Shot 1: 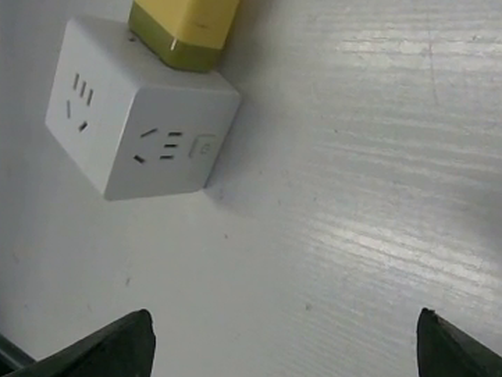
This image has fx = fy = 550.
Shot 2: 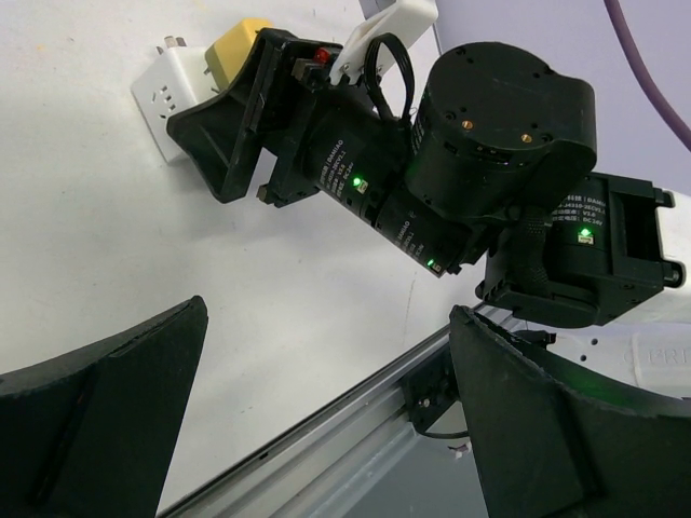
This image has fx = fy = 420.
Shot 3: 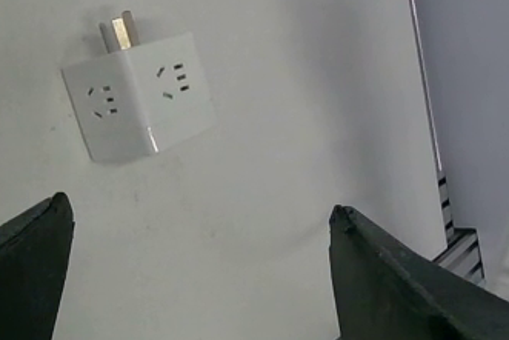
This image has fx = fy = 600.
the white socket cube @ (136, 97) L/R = left
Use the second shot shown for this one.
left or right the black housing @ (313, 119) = left
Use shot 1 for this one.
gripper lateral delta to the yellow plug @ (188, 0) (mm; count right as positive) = -42
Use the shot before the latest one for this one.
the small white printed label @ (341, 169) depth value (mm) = 232
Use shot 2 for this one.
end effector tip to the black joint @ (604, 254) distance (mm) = 145
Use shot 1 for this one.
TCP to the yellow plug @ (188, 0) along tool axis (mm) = 140
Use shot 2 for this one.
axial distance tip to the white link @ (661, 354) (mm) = 86
